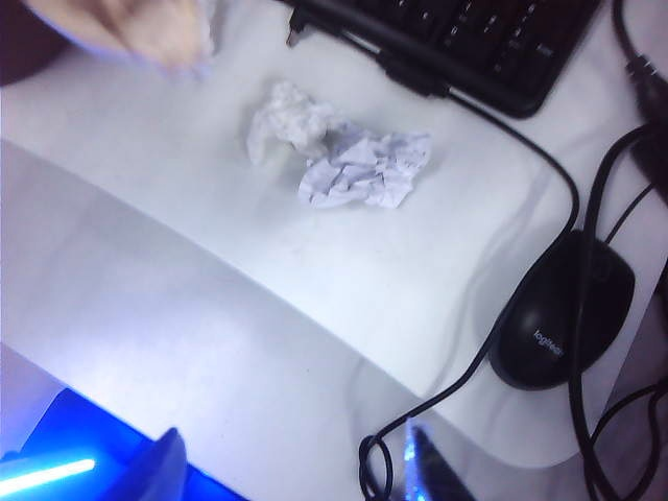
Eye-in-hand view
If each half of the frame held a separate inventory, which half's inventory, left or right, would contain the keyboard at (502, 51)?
right
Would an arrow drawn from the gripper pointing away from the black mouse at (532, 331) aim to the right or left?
left
